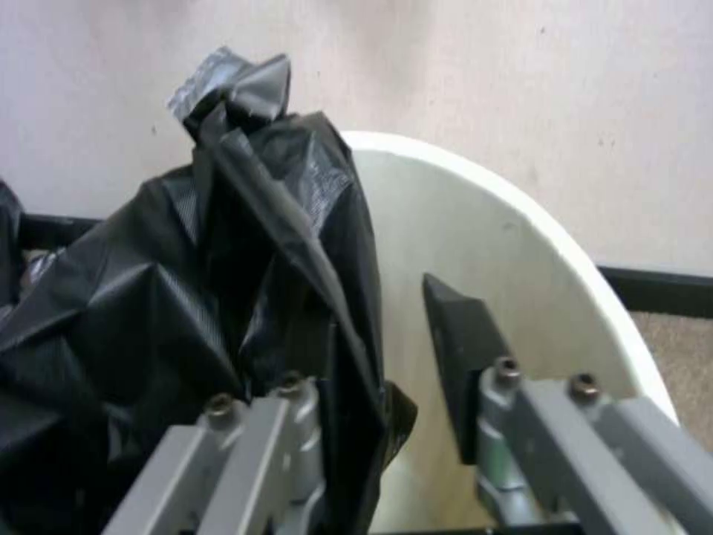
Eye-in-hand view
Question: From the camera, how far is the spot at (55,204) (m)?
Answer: Roughly 0.538 metres

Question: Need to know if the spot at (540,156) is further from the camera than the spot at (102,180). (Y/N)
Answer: N

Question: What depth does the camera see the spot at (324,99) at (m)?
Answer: Roughly 0.407 metres

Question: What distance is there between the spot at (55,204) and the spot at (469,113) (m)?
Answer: Roughly 0.598 metres

